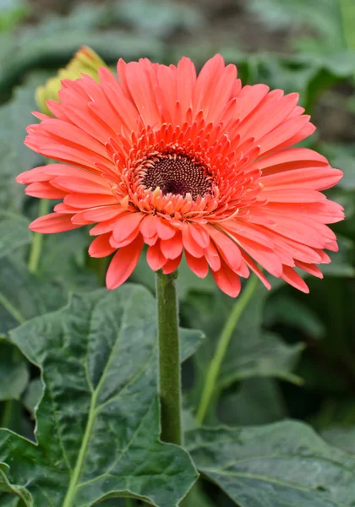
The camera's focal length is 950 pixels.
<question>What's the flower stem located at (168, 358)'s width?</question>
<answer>0.6 cm</answer>
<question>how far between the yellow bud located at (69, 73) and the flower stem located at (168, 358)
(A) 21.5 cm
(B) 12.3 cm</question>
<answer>B</answer>
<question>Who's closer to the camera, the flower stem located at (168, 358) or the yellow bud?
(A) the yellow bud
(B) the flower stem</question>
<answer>B</answer>
